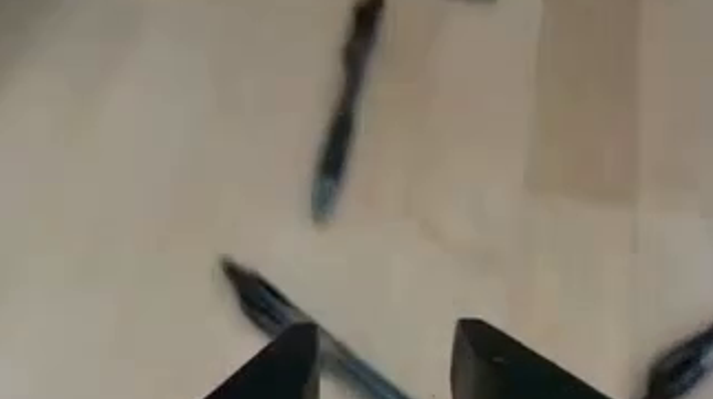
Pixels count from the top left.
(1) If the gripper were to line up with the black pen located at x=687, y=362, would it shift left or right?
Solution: right
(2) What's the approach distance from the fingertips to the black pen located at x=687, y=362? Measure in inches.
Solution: 5.0 inches
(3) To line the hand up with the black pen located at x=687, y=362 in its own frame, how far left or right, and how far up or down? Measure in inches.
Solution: 4.8 inches right, 2.9 inches down
